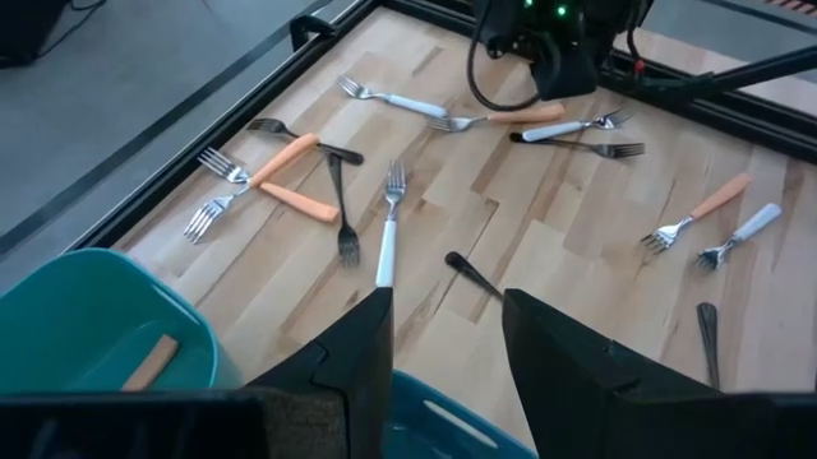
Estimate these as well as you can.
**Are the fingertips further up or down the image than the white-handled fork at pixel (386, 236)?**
In the image, the fingertips appear further down.

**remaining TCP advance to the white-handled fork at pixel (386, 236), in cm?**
35.5 centimetres.

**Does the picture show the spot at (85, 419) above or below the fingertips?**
In the picture, the spot at (85, 419) is below the fingertips.

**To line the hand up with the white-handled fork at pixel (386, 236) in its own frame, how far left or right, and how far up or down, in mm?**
The in-plane displacement from the gripper axis to the white-handled fork at pixel (386, 236) amounts to 42 millimetres left and 112 millimetres down.

